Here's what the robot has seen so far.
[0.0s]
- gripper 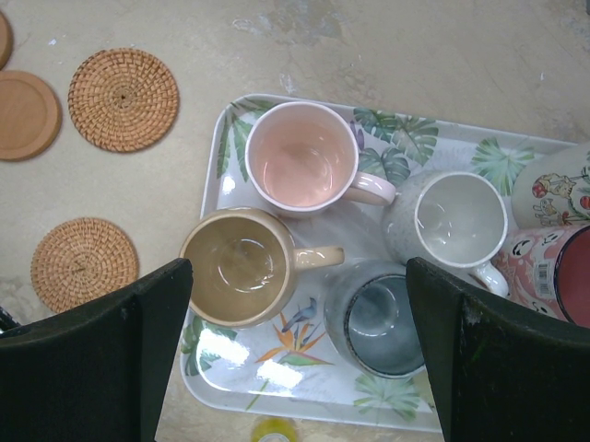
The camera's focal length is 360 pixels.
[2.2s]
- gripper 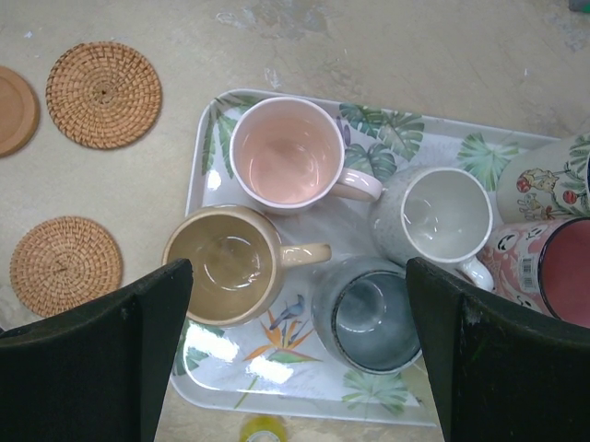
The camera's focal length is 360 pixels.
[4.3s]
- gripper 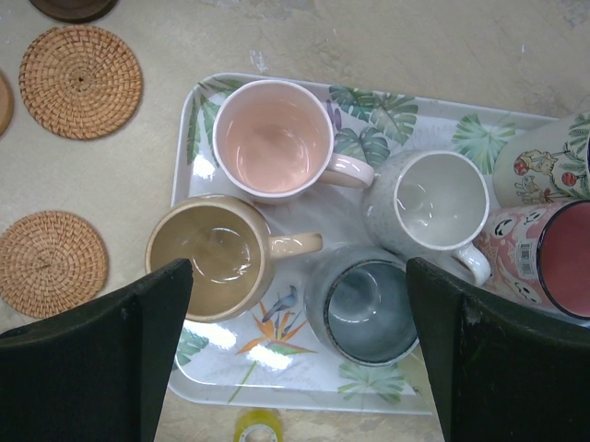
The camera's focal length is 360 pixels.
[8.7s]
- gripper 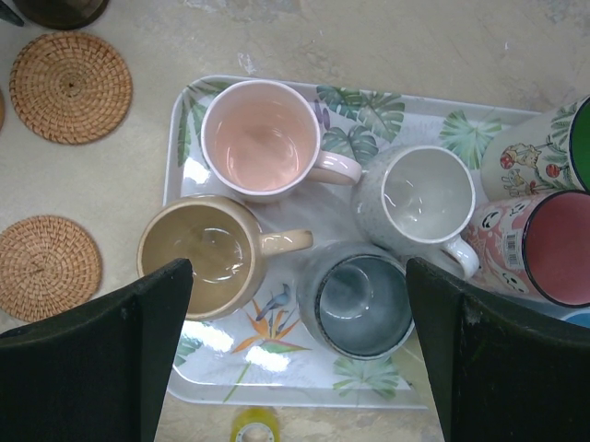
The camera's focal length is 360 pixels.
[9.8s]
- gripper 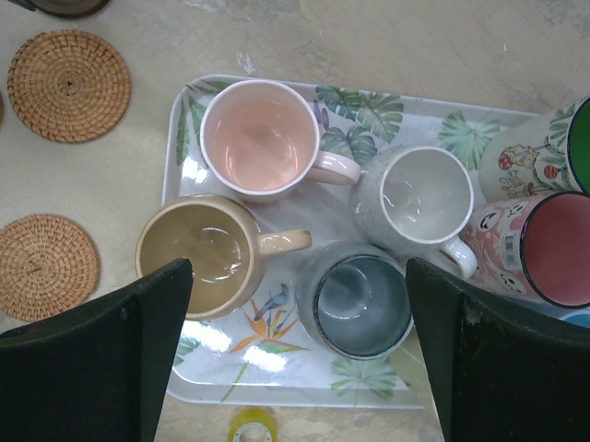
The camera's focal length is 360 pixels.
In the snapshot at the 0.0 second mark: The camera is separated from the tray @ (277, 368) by 36 cm.
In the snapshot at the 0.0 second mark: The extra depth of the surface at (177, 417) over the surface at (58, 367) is 28 cm.
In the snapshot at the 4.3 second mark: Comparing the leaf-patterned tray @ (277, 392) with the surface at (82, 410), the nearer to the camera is the surface at (82, 410).
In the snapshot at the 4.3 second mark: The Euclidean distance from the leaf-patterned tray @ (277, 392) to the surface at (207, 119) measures 27 cm.
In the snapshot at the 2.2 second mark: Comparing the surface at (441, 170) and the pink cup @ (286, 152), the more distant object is the pink cup @ (286, 152).
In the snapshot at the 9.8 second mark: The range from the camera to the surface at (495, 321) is 8 cm.
